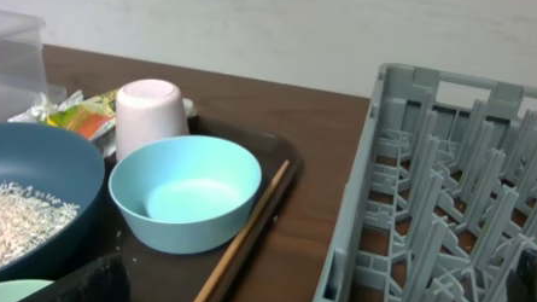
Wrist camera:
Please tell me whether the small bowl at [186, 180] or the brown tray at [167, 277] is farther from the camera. small bowl
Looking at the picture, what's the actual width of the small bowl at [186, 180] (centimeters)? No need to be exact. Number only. 11
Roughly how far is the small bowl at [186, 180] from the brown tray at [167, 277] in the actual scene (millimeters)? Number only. 110
